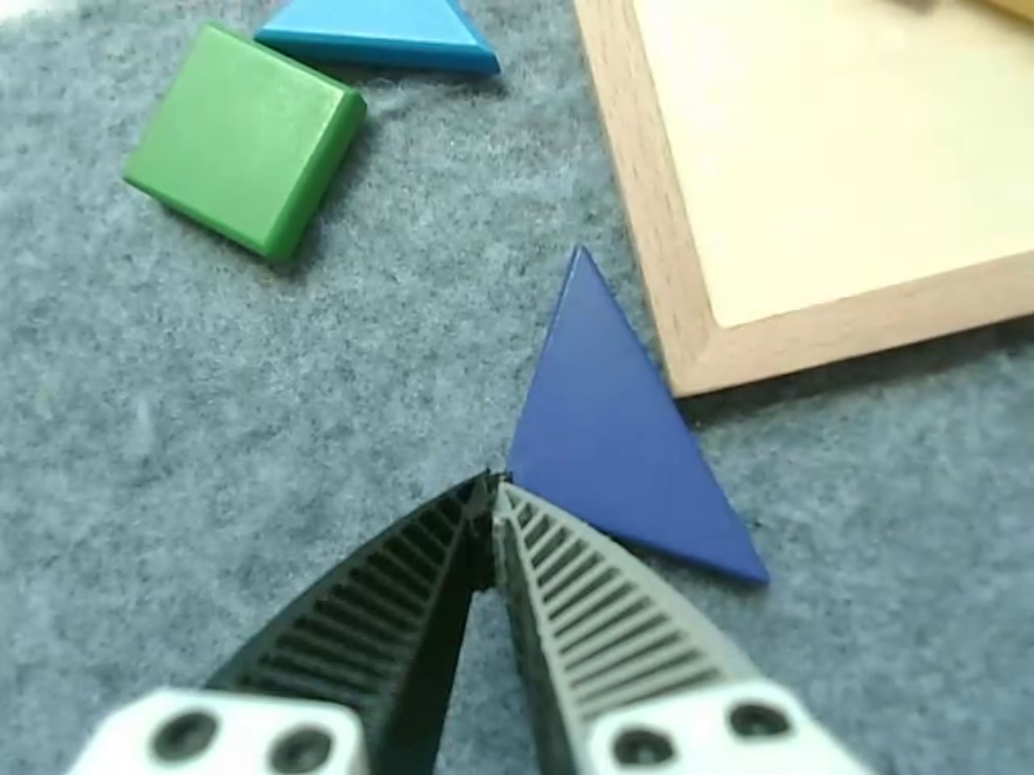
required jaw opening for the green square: 3.5cm
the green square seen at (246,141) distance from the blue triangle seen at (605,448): 8.7cm
